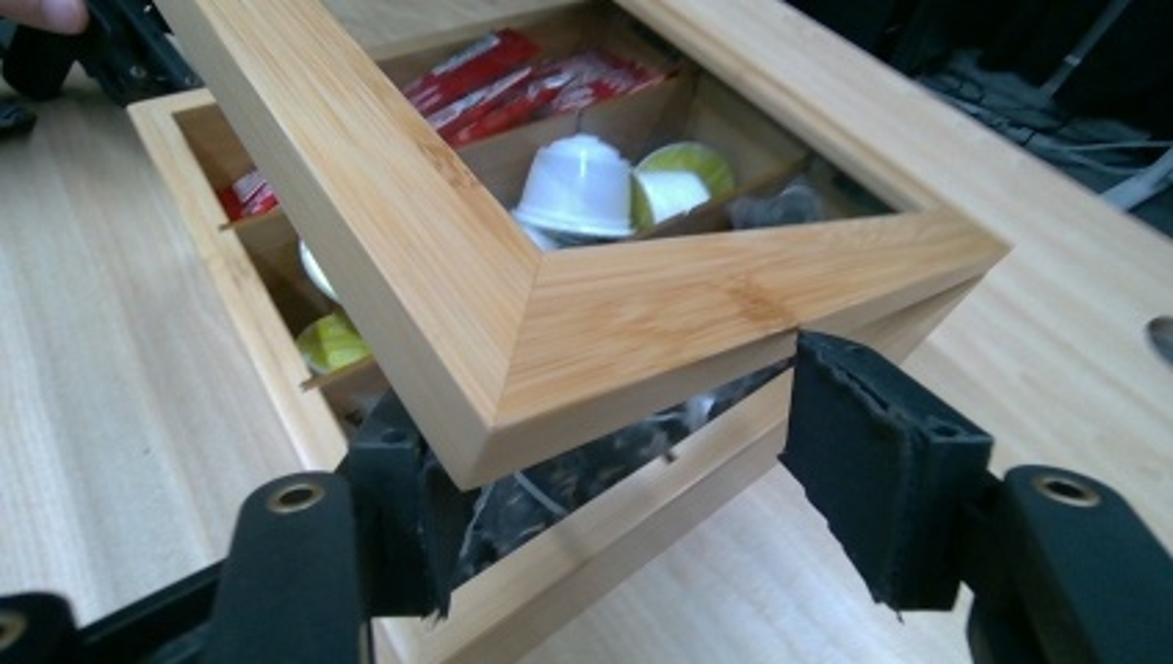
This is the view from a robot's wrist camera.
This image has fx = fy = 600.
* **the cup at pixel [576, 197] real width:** 4 cm
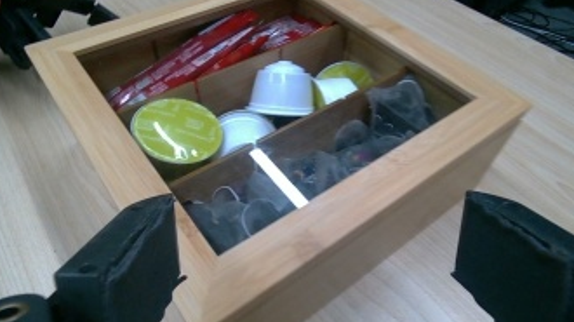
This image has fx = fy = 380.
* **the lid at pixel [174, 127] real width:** 5 cm
